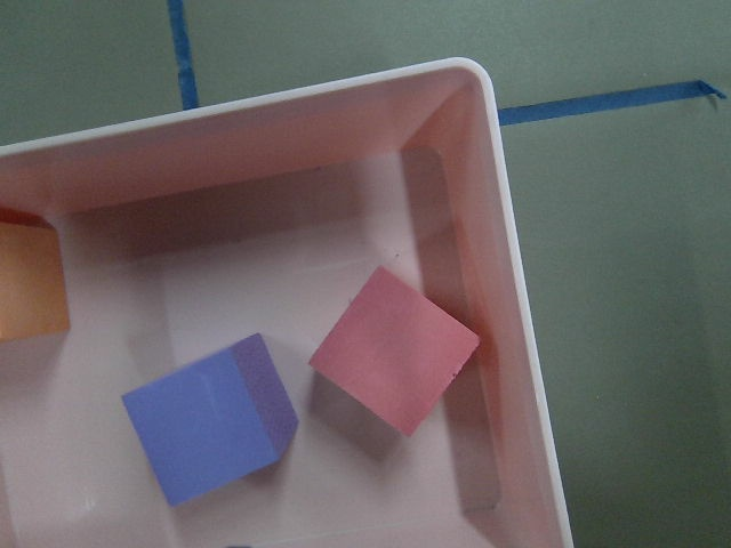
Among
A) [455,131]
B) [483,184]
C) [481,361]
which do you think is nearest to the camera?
[483,184]

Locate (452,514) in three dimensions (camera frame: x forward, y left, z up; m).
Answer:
(0.318, -0.052, -0.146)

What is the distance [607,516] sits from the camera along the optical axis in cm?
31.7

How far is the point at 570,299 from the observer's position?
0.319m

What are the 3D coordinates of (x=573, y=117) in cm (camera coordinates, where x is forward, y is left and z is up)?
(32.0, -12.6, 9.4)

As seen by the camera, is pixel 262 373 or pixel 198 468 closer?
pixel 198 468

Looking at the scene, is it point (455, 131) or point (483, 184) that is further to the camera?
point (455, 131)

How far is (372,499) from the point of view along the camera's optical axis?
0.320 meters

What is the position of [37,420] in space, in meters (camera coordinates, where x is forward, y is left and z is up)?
(0.329, 0.206, -0.093)

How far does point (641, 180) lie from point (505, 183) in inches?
5.83

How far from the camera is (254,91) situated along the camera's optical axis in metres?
0.328

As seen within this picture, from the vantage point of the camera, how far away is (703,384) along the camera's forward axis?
1.036 ft

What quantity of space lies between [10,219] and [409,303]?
0.246 metres

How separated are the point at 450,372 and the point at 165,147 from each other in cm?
17.6

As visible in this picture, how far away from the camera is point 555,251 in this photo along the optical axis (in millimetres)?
320

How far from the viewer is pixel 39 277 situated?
30.8cm

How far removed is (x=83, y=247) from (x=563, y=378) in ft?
1.003

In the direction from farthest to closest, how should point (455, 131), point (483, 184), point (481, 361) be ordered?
point (481, 361), point (455, 131), point (483, 184)

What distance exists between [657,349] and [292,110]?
0.253 m

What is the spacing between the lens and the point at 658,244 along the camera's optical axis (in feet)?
1.042

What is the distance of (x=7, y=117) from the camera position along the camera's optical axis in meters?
0.333

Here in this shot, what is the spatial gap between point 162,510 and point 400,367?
0.609ft
